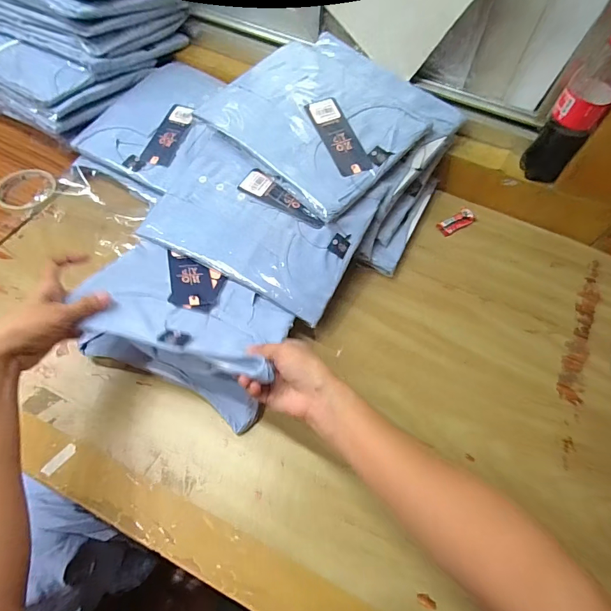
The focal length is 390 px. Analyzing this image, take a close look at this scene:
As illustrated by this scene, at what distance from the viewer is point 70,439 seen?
1.340ft

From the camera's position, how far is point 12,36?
582mm

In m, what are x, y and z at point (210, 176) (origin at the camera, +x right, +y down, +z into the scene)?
(-0.125, -0.170, 0.508)

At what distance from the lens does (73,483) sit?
1.262 ft

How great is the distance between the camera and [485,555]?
0.255 meters

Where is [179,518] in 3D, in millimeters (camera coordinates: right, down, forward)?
(-124, 210, 381)

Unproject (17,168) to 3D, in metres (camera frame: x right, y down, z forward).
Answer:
(-0.455, -0.217, 0.610)

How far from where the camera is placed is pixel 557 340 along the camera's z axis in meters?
0.507

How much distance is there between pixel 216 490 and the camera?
39.6 cm

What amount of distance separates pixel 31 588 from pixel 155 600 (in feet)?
2.598

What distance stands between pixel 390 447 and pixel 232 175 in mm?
380

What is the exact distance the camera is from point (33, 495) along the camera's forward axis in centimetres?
43.7

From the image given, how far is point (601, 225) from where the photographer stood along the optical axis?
559mm

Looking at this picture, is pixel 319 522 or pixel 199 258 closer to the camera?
pixel 319 522

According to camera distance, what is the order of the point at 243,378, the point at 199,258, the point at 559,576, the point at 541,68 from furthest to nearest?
the point at 541,68
the point at 199,258
the point at 243,378
the point at 559,576

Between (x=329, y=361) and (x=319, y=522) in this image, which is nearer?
(x=319, y=522)

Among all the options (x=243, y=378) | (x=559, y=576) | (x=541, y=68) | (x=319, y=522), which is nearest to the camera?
(x=559, y=576)

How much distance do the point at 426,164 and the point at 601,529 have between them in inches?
18.64

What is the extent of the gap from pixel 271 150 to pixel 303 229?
0.114m

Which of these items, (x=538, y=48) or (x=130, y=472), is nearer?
(x=130, y=472)

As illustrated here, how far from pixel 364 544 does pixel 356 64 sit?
62.6 cm

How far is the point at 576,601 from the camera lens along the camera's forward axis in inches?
8.88

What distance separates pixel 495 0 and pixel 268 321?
485 millimetres
